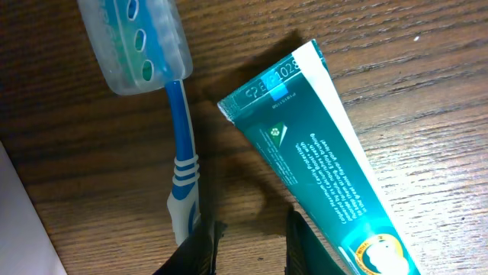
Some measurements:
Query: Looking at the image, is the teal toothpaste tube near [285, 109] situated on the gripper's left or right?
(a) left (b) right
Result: b
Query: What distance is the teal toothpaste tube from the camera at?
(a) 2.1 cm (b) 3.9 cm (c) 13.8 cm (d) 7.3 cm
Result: d
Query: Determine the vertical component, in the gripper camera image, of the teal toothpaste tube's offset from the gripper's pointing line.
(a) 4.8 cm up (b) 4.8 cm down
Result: a
